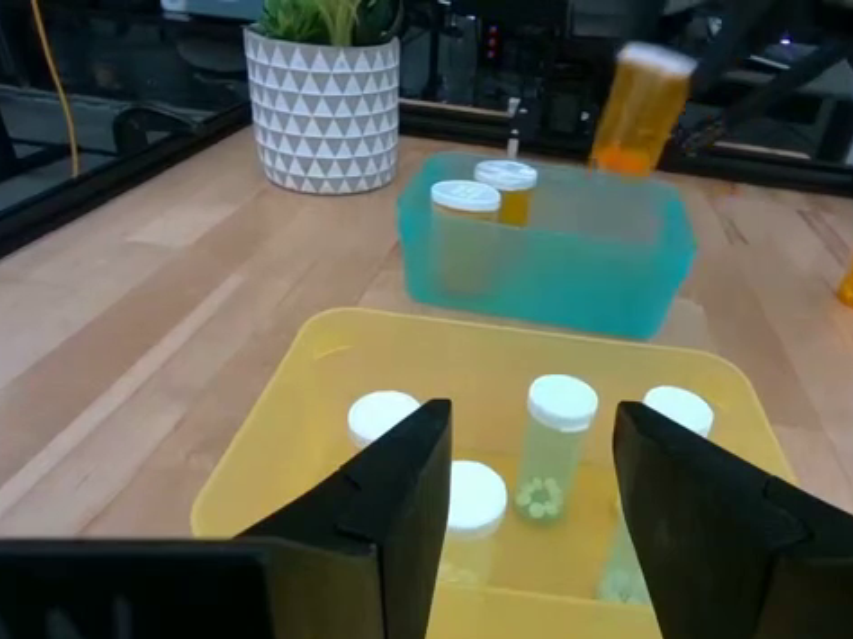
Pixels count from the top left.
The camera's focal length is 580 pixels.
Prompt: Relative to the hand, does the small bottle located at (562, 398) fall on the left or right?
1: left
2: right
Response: 2

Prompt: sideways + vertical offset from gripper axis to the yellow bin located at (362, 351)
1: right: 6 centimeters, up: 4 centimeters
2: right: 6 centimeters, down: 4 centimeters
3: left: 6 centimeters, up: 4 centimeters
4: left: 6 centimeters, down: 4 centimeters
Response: 4

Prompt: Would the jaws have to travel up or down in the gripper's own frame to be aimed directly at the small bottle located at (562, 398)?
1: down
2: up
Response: 1

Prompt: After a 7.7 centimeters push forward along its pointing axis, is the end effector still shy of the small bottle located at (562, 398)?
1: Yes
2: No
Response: 1

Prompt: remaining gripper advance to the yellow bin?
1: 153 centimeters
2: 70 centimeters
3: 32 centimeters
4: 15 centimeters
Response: 4

